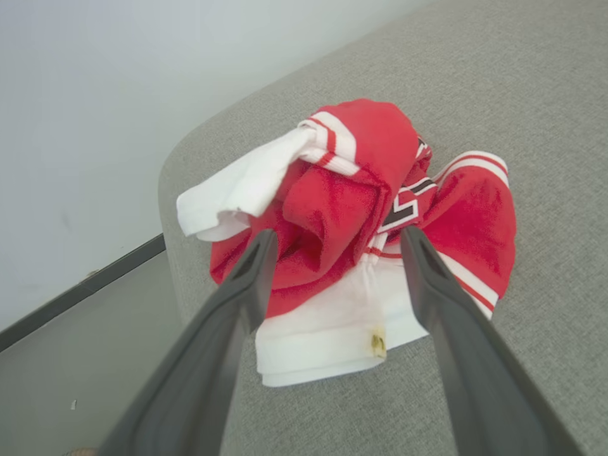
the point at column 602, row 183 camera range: 17 cm
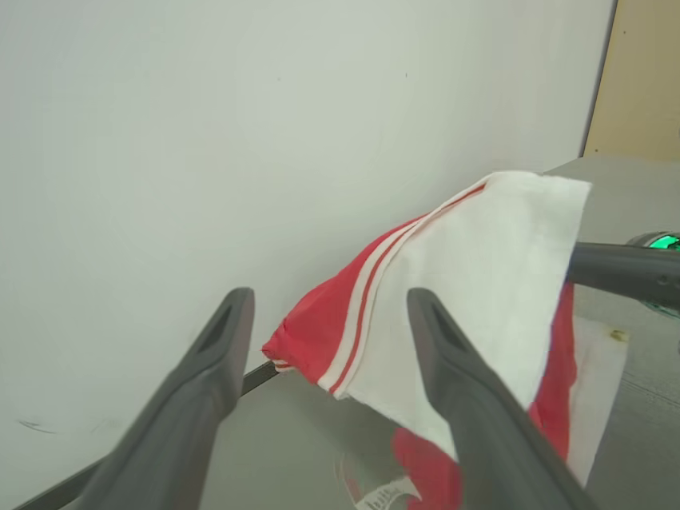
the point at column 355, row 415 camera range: 78 cm
